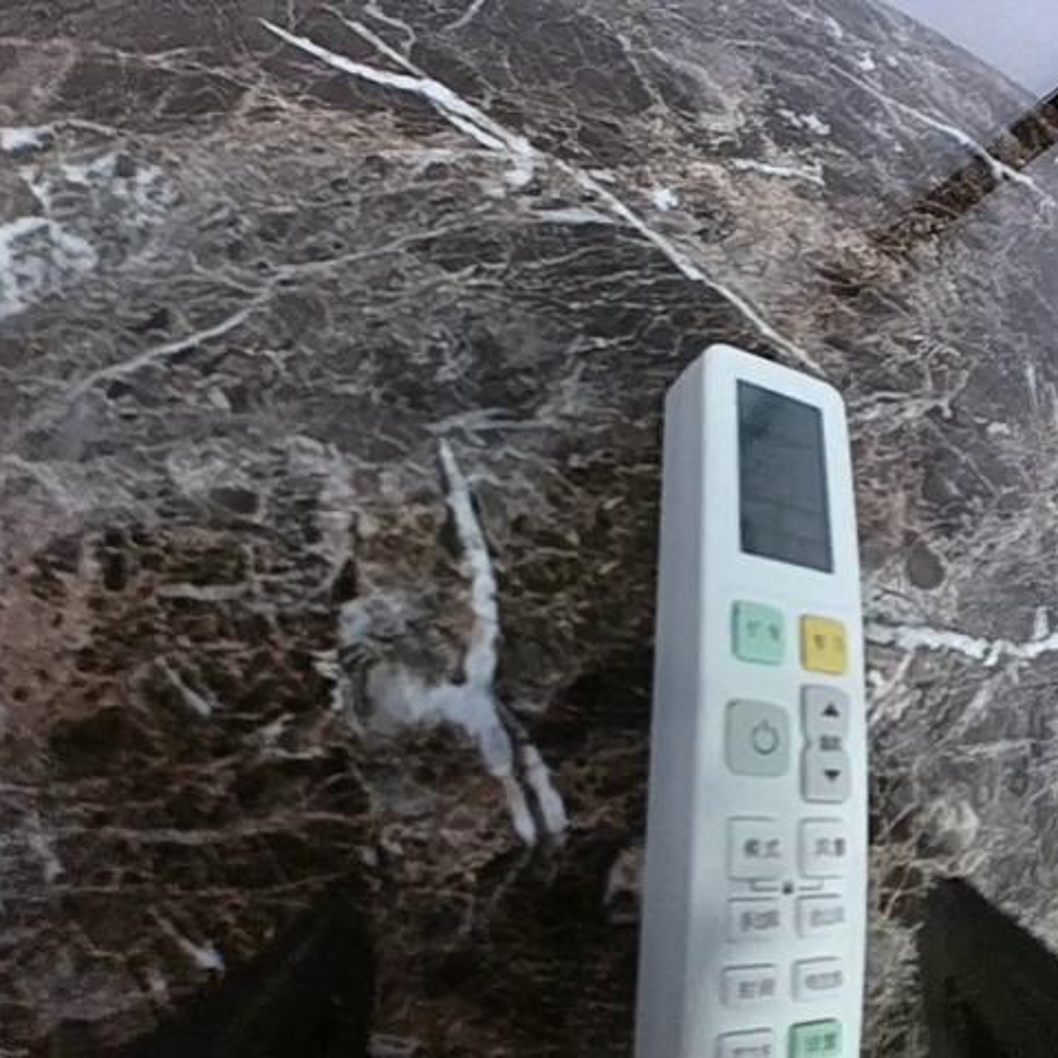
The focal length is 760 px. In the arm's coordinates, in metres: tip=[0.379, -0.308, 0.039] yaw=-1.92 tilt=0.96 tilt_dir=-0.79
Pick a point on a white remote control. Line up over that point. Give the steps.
White remote control: pixel (759, 783)
Where the gripper would land: (565, 919)
Gap right in the picture ≈ 0.025 m
Gap up in the picture ≈ 0.022 m
Picture right, in the arm's axes = (cos(yaw), sin(yaw)) = (cos(-1.92), sin(-1.92)) = (-0.342, -0.940)
Picture up, in the arm's axes = (-sin(yaw), cos(yaw)) = (0.940, -0.342)
Move = gap right · picture right + gap up · picture up = 0.025 · (-0.342, -0.940) + 0.022 · (0.940, -0.342) = (0.012, -0.031) m
Goal = tip + move = (0.379, -0.308) + (0.012, -0.031) = (0.391, -0.339) m
Length of the move = √(0.012² + (-0.031)²) = 0.033 m
Lined up before the move (within 0.02 m)? 0.033 ≥ 0.02, so no
